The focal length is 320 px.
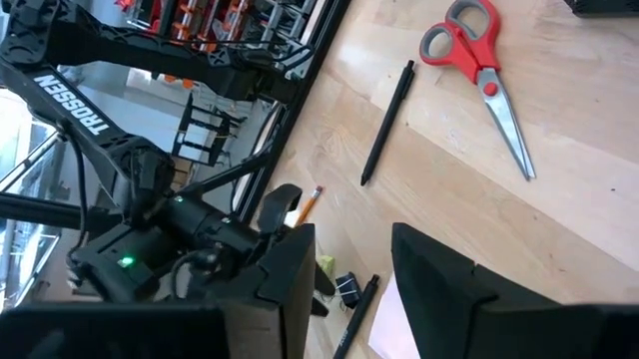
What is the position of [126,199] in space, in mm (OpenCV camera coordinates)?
(-195, 18, 322)

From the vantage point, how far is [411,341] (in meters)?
0.26

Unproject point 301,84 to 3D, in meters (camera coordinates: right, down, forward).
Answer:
(-0.036, -0.179, 0.591)

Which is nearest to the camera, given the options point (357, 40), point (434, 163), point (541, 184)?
point (541, 184)

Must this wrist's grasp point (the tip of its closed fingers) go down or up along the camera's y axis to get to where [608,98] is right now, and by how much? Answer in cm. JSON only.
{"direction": "up", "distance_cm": 6.7}

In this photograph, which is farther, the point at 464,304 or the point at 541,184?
the point at 541,184

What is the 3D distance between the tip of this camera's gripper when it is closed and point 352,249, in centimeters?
25.9

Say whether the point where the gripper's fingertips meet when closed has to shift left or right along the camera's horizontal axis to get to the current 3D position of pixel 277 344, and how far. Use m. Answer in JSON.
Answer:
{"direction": "left", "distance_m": 0.018}

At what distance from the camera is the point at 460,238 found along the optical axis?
0.25 m

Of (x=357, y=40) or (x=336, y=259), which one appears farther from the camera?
(x=357, y=40)

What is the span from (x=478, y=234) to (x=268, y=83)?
17.93 inches

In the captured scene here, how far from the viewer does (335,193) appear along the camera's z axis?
1.384ft

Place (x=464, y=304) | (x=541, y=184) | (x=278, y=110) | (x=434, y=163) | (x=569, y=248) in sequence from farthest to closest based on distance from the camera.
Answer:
(x=278, y=110), (x=434, y=163), (x=541, y=184), (x=569, y=248), (x=464, y=304)

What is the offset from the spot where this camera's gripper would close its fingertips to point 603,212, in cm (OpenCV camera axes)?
(14.4, -0.1, 6.6)

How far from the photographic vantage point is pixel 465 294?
2.40 inches

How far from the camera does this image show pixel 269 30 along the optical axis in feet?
6.44

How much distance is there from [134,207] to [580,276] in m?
0.35

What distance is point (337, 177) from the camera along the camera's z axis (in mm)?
431

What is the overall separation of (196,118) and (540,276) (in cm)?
493.2

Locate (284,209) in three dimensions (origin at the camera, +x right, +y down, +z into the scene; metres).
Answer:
(-0.033, 0.025, 0.288)

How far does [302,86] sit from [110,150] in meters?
0.35

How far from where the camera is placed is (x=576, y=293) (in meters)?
0.18

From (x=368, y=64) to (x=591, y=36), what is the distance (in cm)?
26.6

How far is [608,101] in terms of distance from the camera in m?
0.19

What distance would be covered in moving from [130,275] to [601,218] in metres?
0.34

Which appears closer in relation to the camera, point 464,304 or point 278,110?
point 464,304

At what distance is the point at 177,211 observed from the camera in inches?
13.18
